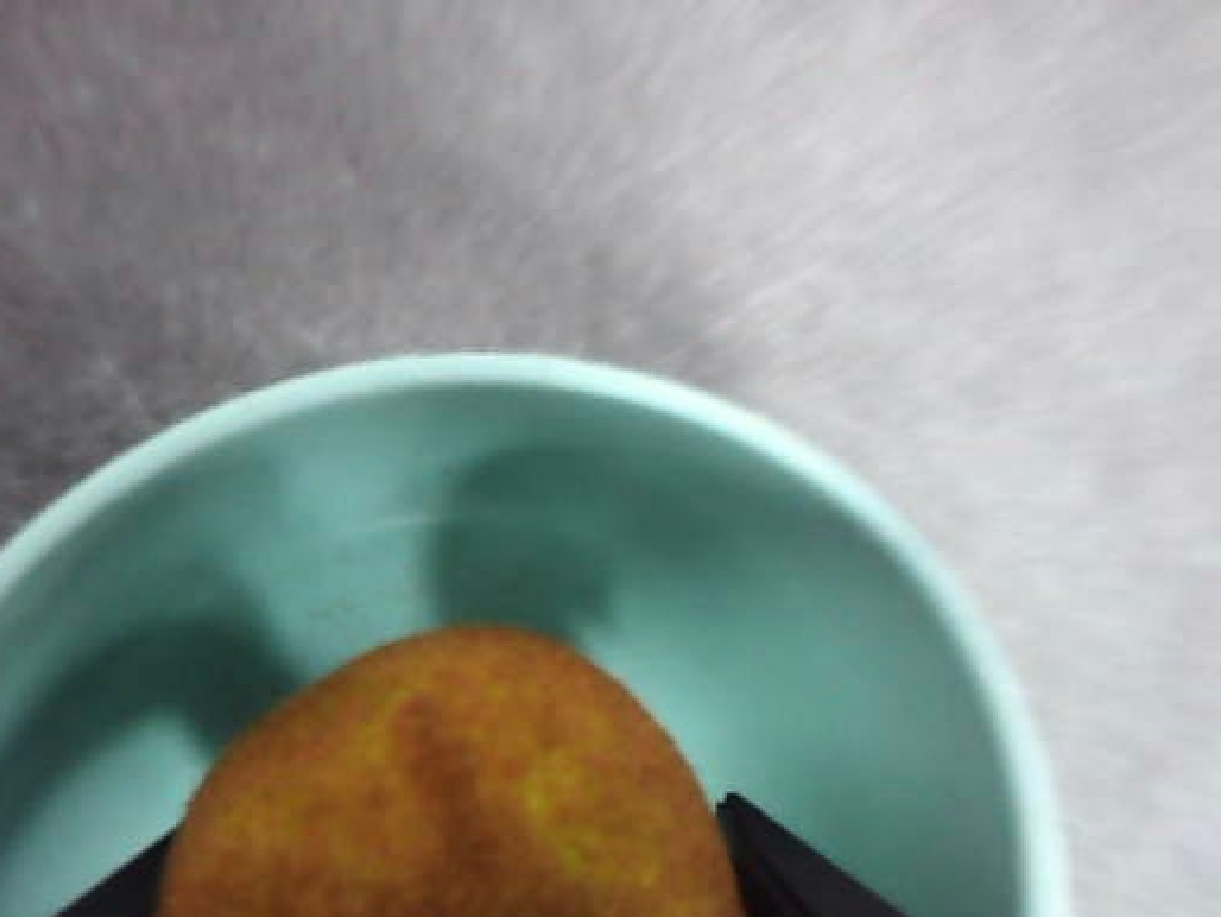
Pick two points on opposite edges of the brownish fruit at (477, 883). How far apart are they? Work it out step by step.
Actual span ≈ 4.8 cm
Opposite edges: (162, 883), (735, 883)
Span in pixels = 735 - 162 = 573 px
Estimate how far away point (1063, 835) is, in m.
0.182
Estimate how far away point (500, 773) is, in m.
0.084
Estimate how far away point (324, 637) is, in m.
0.151
